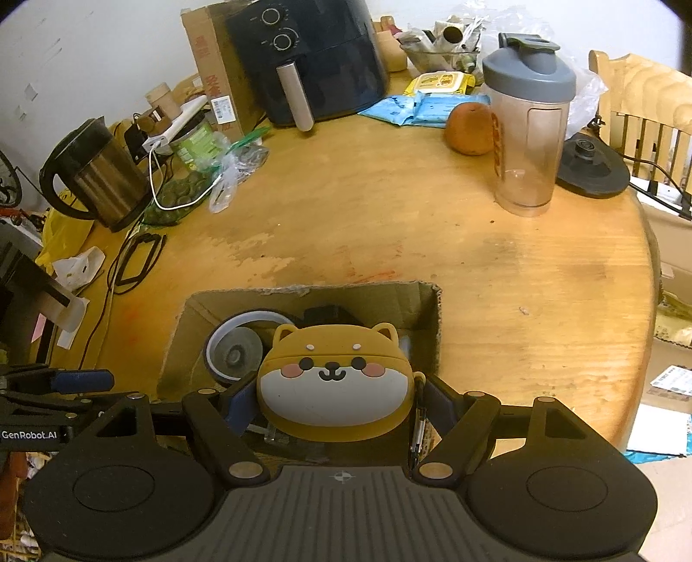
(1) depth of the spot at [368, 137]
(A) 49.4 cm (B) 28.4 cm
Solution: A
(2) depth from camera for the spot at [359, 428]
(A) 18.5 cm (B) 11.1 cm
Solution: B
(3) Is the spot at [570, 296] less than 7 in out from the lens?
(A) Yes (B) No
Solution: B
